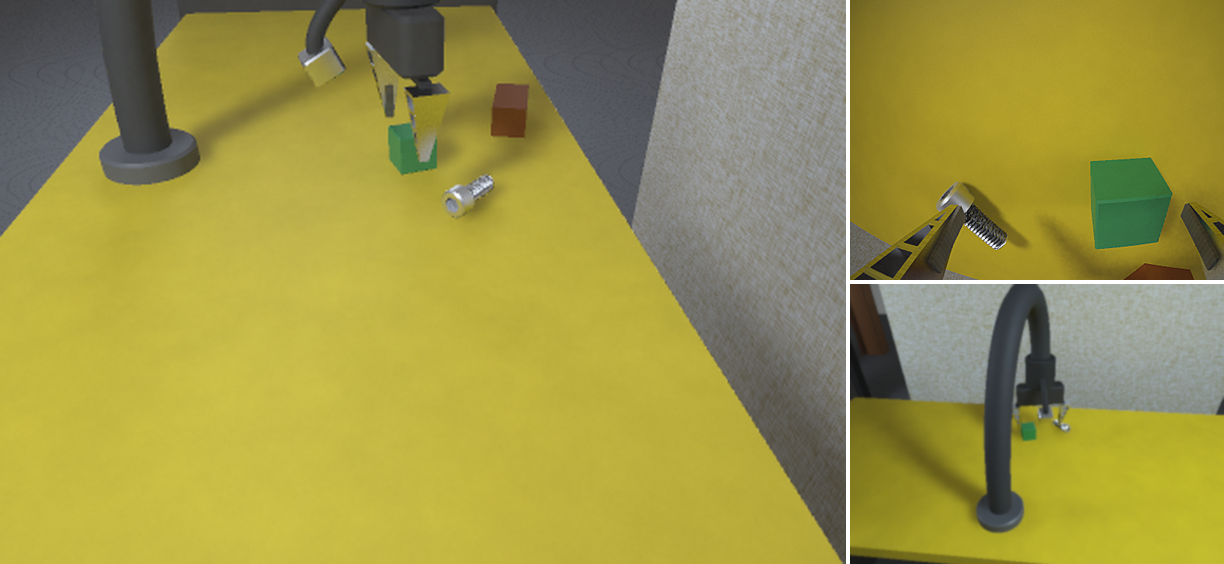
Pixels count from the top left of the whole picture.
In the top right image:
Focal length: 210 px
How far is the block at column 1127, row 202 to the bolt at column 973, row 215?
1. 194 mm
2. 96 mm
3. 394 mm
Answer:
2.
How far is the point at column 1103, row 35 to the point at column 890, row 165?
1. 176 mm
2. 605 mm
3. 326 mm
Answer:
1.
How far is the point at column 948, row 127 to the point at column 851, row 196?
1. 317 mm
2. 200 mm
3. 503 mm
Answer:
2.
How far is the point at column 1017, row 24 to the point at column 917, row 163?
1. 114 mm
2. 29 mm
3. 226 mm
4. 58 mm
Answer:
1.
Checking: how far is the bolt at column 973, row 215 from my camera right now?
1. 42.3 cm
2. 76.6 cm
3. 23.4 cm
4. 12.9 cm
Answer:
4.
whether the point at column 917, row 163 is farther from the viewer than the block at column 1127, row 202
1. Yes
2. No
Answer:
1.
